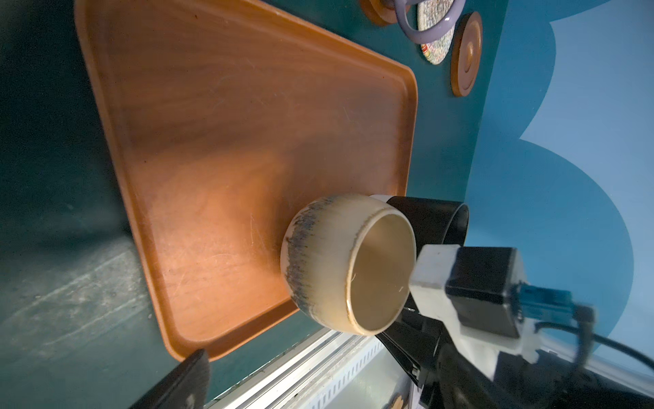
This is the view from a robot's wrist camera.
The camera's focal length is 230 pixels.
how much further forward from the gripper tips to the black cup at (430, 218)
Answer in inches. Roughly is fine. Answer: Around 5 in
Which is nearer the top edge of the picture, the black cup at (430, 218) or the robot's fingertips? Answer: The black cup at (430, 218)
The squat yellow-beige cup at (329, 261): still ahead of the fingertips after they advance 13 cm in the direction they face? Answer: No
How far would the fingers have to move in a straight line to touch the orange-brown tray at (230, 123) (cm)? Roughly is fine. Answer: Around 14 cm
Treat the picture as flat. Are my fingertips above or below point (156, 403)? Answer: Above
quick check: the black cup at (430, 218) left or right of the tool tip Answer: Right
